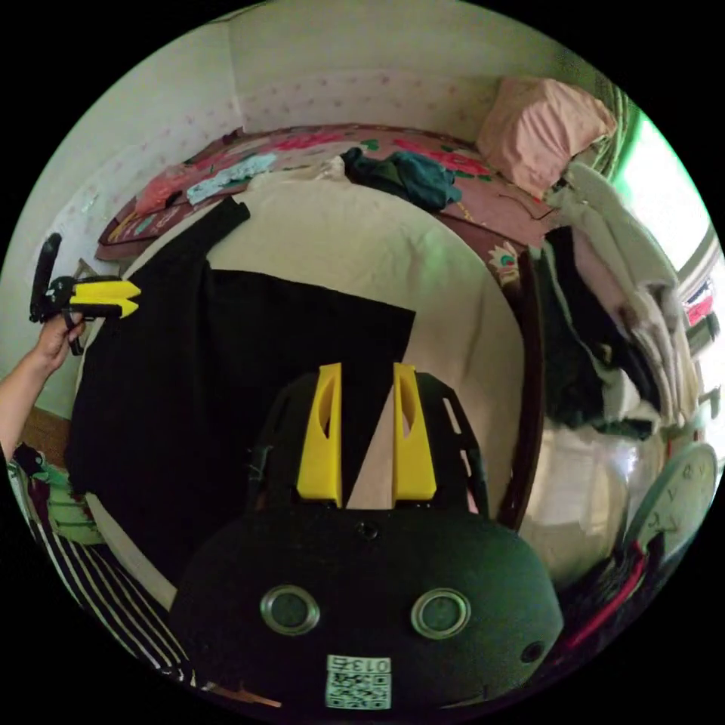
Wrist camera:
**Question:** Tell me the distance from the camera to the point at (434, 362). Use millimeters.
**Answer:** 288 millimetres.

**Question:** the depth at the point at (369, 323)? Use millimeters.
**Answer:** 306 millimetres.

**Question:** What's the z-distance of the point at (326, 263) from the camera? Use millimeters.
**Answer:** 353 millimetres.

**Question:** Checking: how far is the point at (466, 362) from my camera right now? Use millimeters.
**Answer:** 289 millimetres.

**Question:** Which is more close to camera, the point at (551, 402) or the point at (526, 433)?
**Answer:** The point at (551, 402).

